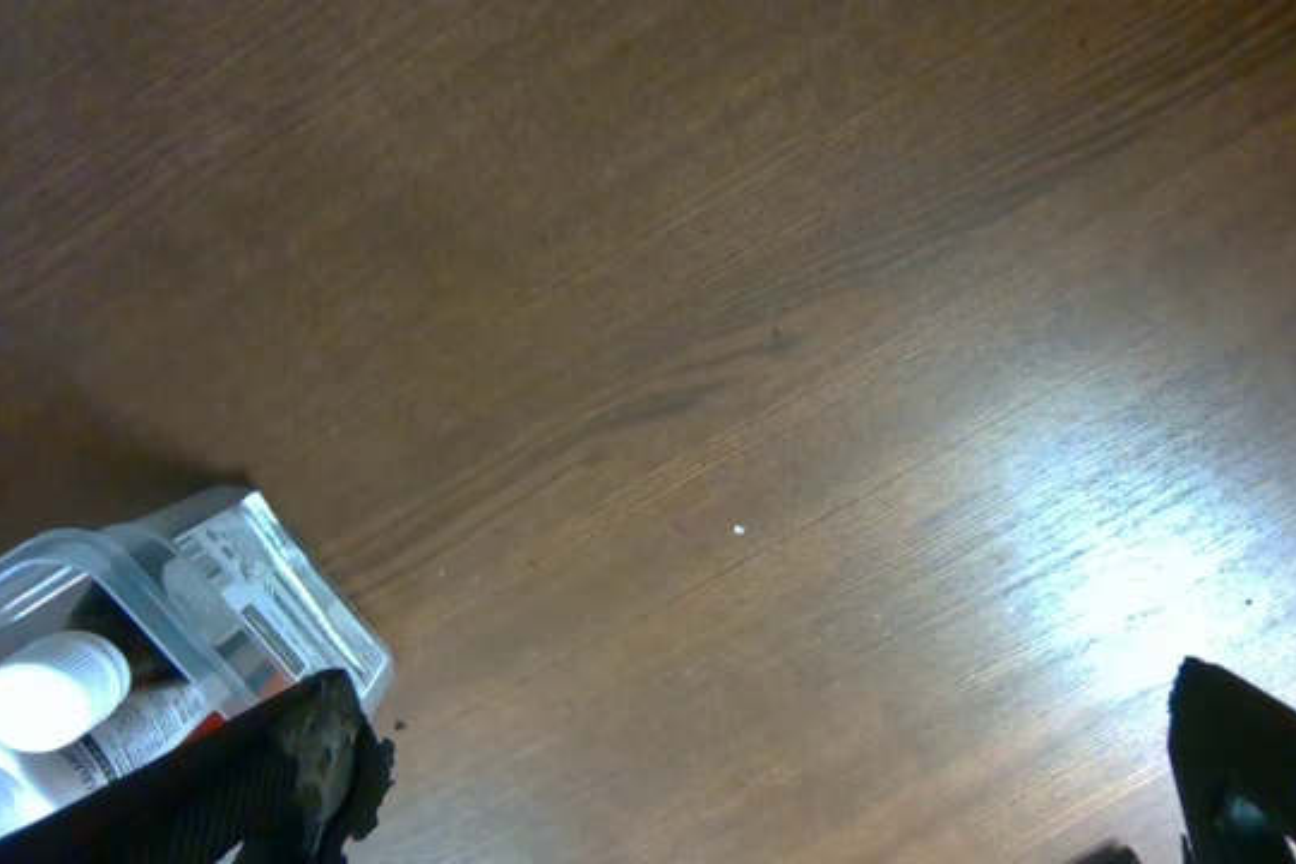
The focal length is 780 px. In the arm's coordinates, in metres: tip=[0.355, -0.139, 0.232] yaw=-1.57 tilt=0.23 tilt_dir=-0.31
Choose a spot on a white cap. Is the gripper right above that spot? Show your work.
White cap: at (58, 685)
Spot straight below the gripper: (700, 392)
Gap right in the image ≈ -0.186 m
Gap up in the image ≈ -0.065 m
Image right, in the arm's axes = (cos(yaw), sin(yaw)) = (cos(-1.57), sin(-1.57)) = (0.001, -1.000)
Image up, in the arm's axes = (-sin(yaw), cos(yaw)) = (1.000, 0.001)
Move = gap right × image right + gap up × image up = -0.186 × (0.001, -1.000) + (-0.065) × (1.000, 0.001) = (-0.065, 0.186) m
Target = tip + move = (0.355, -0.139) + (-0.065, 0.186) = (0.290, 0.047) m
Length of the move = √((-0.065)² + 0.186²) = 0.197 m
Lined up (within 0.02 m)? 0.197 ≥ 0.02, so no
